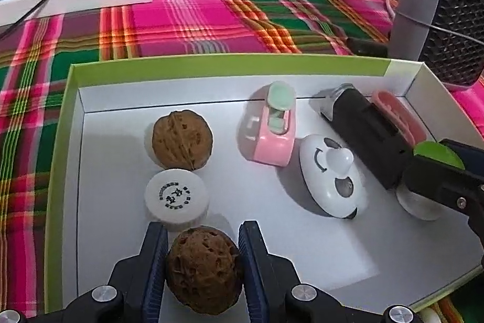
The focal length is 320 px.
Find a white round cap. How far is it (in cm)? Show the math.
Pixel: (174, 194)
Opposite edges: (147, 209), (206, 189)
Span in pixels = sqrt((206 - 147)^2 + (209 - 189)^2) = 62 px
Actual span ≈ 2.5 cm
Depth = focal length * actual span / span in pixels = 320 * 2.5 / 62 = 12.9 cm
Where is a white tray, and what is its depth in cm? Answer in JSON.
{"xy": [378, 260], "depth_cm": 13.4}
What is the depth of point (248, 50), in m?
0.24
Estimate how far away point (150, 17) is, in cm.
26.9
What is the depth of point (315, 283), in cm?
12.6
